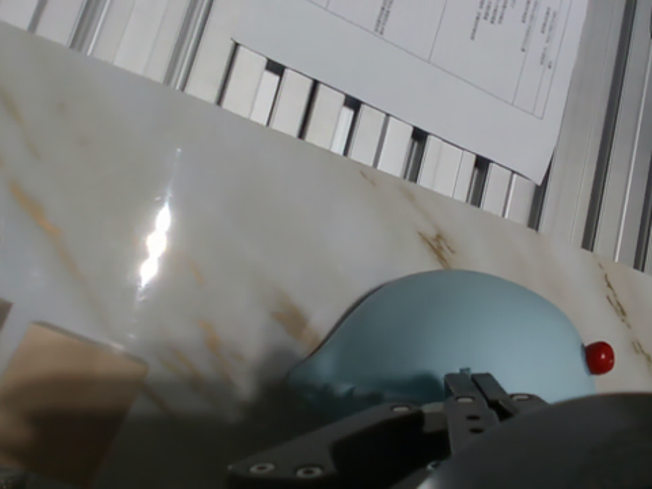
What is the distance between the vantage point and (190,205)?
31.4cm

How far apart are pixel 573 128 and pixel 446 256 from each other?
0.437 feet

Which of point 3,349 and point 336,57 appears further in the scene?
point 336,57

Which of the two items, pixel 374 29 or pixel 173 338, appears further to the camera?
pixel 374 29

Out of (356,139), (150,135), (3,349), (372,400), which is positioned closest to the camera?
(372,400)

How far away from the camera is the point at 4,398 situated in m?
0.236

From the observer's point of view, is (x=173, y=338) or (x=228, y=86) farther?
(x=228, y=86)

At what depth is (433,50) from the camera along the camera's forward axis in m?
0.371

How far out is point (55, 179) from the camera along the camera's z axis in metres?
0.295

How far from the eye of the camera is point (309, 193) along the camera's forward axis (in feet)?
1.097

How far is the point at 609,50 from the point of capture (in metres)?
0.418

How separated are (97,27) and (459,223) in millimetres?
219

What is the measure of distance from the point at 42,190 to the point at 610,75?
1.184 feet

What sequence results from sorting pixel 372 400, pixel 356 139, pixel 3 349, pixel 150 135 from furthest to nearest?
1. pixel 356 139
2. pixel 150 135
3. pixel 3 349
4. pixel 372 400

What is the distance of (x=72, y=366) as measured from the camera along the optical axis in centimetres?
24.5

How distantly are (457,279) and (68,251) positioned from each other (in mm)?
180

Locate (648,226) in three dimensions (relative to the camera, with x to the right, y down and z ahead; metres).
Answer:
(0.223, -0.013, 0.414)

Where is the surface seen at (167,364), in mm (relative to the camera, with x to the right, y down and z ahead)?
(-76, 58, 303)

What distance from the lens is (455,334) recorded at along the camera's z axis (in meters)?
0.251

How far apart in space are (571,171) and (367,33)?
0.161 m

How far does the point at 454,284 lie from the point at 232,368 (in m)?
0.120

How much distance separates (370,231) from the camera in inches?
13.54

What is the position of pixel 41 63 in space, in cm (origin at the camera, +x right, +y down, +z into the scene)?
(-13.3, -8.5, 29.8)
